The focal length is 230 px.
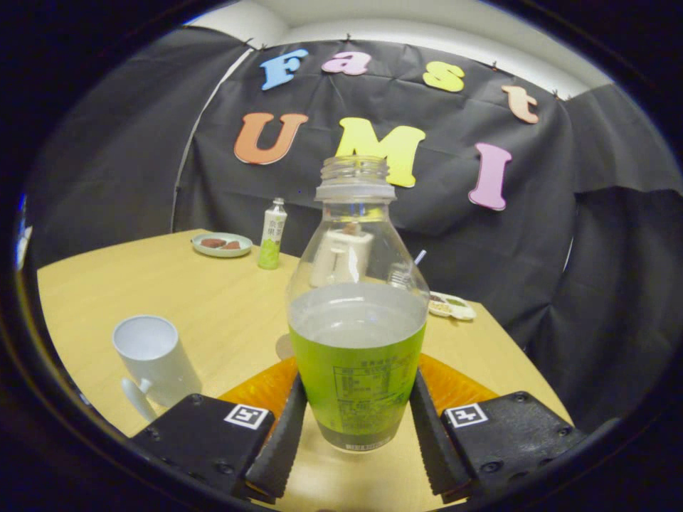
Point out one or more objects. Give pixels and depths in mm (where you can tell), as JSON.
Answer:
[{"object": "uncapped bottle", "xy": [358, 340], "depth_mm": 79}, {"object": "cup", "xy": [151, 358]}]

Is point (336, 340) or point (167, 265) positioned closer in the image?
point (336, 340)

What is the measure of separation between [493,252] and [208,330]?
86.1 centimetres

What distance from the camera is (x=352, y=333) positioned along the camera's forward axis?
0.08 m

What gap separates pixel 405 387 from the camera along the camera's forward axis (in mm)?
93

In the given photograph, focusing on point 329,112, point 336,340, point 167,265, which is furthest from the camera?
point 329,112

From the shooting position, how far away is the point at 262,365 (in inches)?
10.26

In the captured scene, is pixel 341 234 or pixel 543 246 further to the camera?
pixel 543 246

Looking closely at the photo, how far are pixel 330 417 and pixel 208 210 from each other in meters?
1.03

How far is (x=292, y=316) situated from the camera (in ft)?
0.31

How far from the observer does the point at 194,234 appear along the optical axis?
0.82 m

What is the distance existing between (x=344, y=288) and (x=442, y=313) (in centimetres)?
50.4

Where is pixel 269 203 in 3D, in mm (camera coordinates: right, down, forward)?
(-279, -232, 828)

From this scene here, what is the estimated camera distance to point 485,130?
0.63m

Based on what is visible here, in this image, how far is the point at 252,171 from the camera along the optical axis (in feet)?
2.69

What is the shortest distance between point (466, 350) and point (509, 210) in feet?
2.03

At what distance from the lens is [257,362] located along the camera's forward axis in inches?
10.37

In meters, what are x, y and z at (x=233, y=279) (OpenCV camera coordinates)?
(-0.258, 0.061, 0.502)
